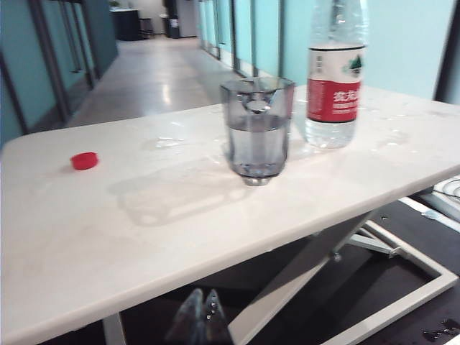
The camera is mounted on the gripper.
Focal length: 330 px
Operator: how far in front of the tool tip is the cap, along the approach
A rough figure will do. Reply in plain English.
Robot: Depth-wise, along the approach, the cap lies in front of the fingers by 32 centimetres.
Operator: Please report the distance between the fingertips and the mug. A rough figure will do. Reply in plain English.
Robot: Distance from the claw tips to the mug is estimated at 26 centimetres.
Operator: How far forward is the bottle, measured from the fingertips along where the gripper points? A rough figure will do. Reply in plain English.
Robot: Ignoring sideways offset, the bottle is ahead of the fingertips along the gripper's axis by 34 centimetres.
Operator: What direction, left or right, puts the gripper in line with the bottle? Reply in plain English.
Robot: In the photo, the bottle is found to the right of the gripper.
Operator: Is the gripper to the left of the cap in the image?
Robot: no
